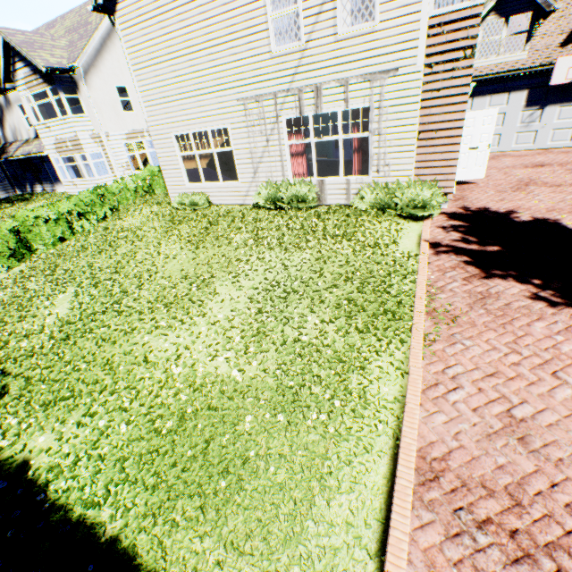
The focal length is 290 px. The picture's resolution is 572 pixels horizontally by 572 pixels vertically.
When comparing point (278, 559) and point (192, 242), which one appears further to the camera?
point (192, 242)

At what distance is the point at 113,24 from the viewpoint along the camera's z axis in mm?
10297

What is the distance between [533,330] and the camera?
15.5ft

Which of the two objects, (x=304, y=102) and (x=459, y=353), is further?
(x=304, y=102)

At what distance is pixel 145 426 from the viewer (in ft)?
14.8

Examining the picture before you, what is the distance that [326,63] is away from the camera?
26.3ft

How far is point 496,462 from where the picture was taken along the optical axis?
3.36 metres

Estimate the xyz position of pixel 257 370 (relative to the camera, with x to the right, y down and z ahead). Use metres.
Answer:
(-0.49, 1.47, 4.98)

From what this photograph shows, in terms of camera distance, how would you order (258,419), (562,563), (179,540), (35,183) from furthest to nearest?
1. (35,183)
2. (258,419)
3. (179,540)
4. (562,563)

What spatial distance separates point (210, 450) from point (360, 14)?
10.4 meters

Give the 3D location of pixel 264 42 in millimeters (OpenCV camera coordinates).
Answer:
(-618, -7165, 8414)

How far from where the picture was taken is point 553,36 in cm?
1297

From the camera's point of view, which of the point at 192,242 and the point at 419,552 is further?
the point at 192,242

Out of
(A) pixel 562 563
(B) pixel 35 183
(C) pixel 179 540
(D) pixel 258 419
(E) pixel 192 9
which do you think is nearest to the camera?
(A) pixel 562 563

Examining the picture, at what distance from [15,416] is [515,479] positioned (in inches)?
297

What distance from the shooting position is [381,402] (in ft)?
13.8

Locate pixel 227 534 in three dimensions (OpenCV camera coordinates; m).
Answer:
(-0.66, 2.81, 3.23)

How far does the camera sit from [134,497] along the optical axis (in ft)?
12.0

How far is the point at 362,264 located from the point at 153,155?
825 inches

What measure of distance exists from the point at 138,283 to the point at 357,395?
669 cm

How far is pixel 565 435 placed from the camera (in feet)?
11.3

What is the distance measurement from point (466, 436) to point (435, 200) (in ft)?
21.0

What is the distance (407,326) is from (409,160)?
5.49 metres
